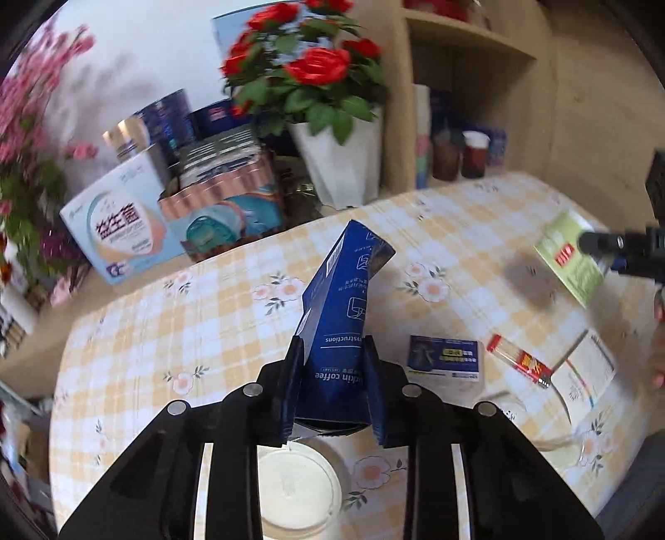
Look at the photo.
Prompt: I'd like to know the distance between the small blue carton @ (445, 362) and the table @ (208, 299). (Unit: centimetres)
Response: About 30.3 centimetres apart.

Prompt: is the small blue carton @ (445, 362) closer than 30 centimetres to the camera
Response: Yes

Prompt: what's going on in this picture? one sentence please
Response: a black gripper is holding a blue box over a table with a checked floral cloth, with small packages on it and flowers and boxes behind.

Prompt: Let me know the depth of the round lid @ (291, 486). (Unit: centimetres)
Response: It's about 15.6 centimetres away.

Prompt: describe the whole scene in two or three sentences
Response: a table covered in a yellow and white checked cloth with flowers has several small items scattered on it, and a black gripper in front has hold of a blue box. another black gripper on the right is holding a green packet. behind the table there's a shelf unit, a white pot of red flowers, some boxes and pink blossoms.

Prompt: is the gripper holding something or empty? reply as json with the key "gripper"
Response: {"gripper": "holding something"}

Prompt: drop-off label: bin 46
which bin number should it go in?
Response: bin 46

Prompt: Judging from the image, how far is the red-labelled toothpick tube @ (520, 362) from the round lid @ (291, 486), in centimetres?
Response: Just about 23.8 centimetres.

